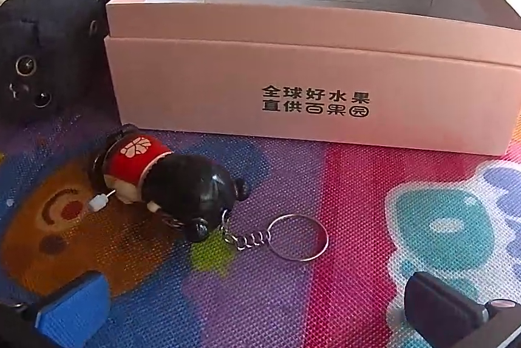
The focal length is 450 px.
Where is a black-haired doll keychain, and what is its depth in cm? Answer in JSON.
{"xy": [190, 191], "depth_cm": 15.8}
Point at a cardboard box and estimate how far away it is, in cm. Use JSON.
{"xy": [345, 34], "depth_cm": 18.6}
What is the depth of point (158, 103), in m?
0.22
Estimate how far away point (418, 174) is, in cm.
20.1
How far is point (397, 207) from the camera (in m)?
0.19
